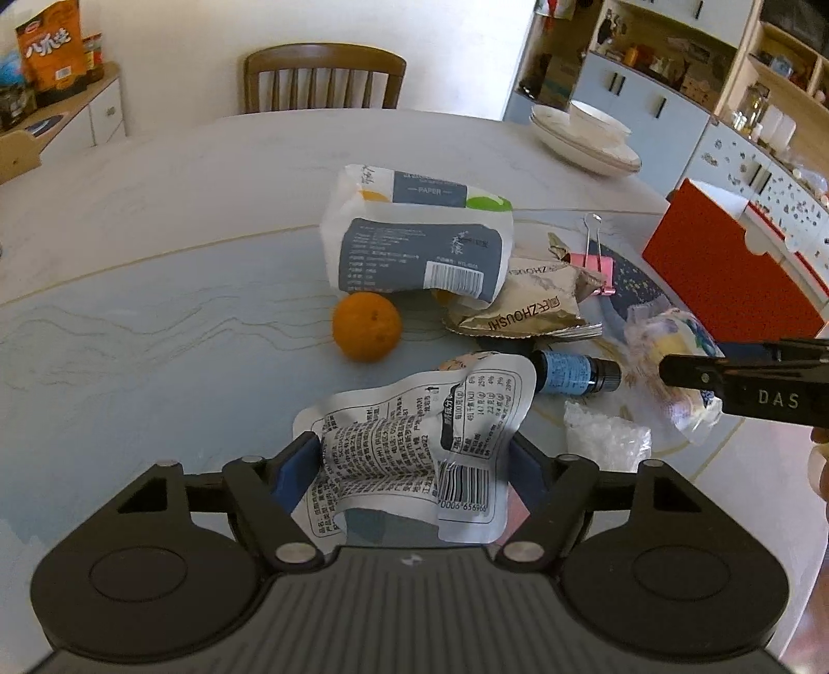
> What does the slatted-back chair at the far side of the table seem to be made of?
The chair seems to be made of wood.
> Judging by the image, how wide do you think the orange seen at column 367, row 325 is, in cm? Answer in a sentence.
A grasp on the orange seen at column 367, row 325 requires a jaw opening of about 3.7 centimetres.
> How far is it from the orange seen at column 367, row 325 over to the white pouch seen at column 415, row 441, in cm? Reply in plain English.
Straight-line distance, the orange seen at column 367, row 325 to the white pouch seen at column 415, row 441: 8.3 centimetres.
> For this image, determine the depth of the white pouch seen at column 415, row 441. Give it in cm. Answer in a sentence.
From the lens, the white pouch seen at column 415, row 441 is about 12.0 centimetres away.
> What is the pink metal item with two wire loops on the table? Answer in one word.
Clip
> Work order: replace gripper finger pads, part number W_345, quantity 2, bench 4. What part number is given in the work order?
W_345
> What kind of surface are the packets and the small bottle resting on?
They are resting on a pale tabletop with blue-grey patches and thin wavy lines.
